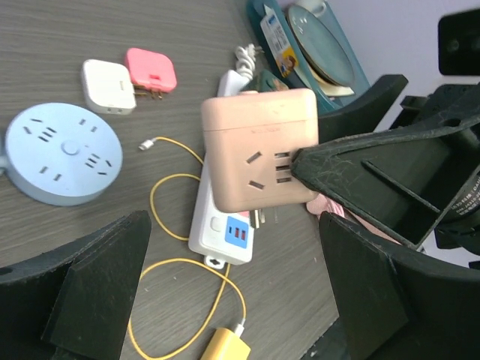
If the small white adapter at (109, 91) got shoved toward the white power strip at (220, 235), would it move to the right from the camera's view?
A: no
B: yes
B
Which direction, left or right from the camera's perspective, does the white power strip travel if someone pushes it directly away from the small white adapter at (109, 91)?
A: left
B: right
B
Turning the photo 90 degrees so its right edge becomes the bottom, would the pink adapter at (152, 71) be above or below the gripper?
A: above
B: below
A
